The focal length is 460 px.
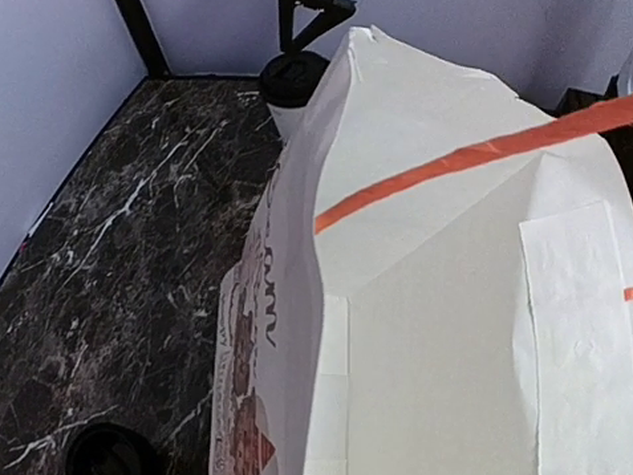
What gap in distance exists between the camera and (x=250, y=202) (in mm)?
542

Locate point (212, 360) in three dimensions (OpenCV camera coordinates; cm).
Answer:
(-10.1, 12.1, 42.9)

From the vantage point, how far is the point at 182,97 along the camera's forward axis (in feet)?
2.286

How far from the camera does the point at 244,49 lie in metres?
0.739

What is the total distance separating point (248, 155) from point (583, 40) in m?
0.497

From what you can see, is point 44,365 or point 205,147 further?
point 205,147

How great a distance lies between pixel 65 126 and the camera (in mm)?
640

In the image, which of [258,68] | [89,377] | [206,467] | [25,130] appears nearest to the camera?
[206,467]

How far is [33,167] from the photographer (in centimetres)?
59.4

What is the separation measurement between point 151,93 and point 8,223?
0.325m

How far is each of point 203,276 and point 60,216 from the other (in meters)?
0.274

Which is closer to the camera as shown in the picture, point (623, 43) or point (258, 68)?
point (623, 43)

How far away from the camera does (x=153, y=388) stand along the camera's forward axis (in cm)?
41.9

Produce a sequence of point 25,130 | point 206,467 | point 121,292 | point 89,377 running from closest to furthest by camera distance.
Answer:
1. point 206,467
2. point 89,377
3. point 121,292
4. point 25,130

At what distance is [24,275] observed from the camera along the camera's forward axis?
0.530 metres

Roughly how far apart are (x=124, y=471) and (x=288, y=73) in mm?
434

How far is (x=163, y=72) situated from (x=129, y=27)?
4.73 inches

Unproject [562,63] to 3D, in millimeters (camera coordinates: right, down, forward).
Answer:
(358, -255, 566)

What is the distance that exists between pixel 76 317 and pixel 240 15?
0.527 meters

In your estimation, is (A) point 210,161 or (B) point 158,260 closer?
(B) point 158,260

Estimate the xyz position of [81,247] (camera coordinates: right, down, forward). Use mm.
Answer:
(-307, 10, 543)

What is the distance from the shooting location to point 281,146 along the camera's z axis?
0.591 metres

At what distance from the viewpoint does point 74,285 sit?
50.8 centimetres
